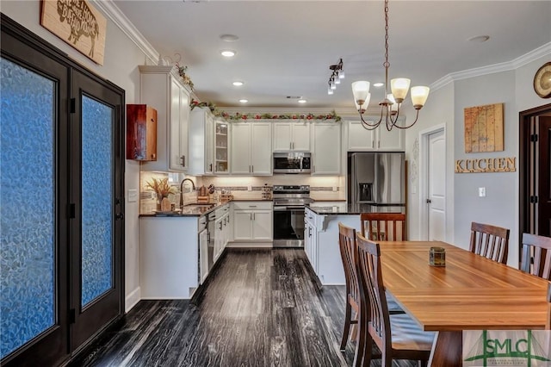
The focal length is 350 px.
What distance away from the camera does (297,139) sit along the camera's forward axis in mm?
6508

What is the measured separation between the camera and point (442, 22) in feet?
10.3

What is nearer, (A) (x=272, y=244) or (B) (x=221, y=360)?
(B) (x=221, y=360)

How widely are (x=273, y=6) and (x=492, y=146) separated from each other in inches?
129

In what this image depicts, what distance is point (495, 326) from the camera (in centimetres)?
129

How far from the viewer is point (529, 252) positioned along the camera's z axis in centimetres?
212

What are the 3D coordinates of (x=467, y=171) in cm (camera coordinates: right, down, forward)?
(253, -16, 456)

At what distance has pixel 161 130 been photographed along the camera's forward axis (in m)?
3.57

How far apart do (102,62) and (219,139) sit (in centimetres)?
358

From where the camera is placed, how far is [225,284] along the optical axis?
4.10 metres

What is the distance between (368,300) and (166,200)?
8.39ft

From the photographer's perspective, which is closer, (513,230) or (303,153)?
(513,230)

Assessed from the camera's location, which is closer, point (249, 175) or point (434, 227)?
point (434, 227)

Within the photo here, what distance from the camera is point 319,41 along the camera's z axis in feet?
11.6

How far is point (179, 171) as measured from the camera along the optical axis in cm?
399

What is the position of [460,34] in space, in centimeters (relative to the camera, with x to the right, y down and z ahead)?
(181, -146, 340)

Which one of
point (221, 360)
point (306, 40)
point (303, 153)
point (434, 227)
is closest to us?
point (221, 360)

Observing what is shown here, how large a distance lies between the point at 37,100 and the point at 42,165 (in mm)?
386

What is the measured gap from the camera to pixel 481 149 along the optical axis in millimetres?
4422

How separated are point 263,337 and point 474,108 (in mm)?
3882

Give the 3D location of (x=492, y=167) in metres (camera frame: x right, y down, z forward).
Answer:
(2.73, -0.20, 4.36)

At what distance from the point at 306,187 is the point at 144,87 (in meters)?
3.91

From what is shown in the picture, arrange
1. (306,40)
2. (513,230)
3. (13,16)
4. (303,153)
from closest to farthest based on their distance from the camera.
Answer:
(13,16) < (306,40) < (513,230) < (303,153)
